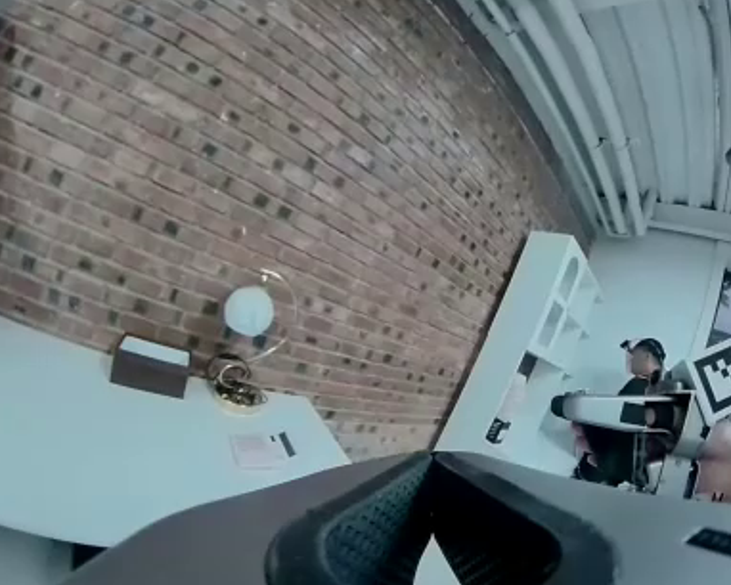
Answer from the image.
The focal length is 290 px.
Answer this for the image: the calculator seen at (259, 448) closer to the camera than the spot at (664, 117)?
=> Yes
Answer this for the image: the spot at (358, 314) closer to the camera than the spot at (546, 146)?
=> Yes
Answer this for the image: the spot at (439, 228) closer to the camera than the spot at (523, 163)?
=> Yes
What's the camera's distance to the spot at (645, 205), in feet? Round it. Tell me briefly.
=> Somewhere near 5 ft.
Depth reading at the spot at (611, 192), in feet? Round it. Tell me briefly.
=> 5 ft from the camera.
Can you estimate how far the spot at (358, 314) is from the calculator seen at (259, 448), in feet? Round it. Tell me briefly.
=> About 2 ft.
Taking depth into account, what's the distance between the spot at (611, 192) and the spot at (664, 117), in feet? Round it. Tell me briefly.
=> approx 2 ft
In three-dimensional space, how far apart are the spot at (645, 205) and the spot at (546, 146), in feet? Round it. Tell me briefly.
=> roughly 4 ft
